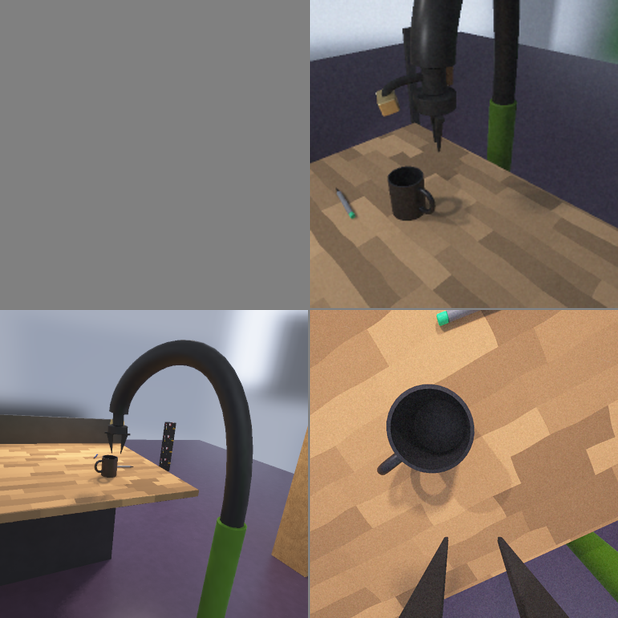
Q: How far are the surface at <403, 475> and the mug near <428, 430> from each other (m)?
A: Roughly 0.07 meters.
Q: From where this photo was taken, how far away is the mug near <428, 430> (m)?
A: Roughly 0.20 meters.
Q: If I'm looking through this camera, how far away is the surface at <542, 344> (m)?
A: Roughly 0.19 meters.
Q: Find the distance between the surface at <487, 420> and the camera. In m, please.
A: Roughly 0.20 meters.
